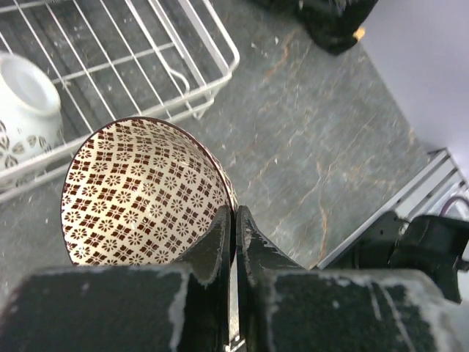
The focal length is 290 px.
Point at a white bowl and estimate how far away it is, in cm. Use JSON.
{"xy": [30, 103], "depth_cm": 20.1}
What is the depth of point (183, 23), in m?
0.404
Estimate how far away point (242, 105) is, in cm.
40.9
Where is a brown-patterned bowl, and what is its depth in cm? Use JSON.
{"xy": [145, 190], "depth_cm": 18.0}
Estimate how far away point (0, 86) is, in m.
0.184
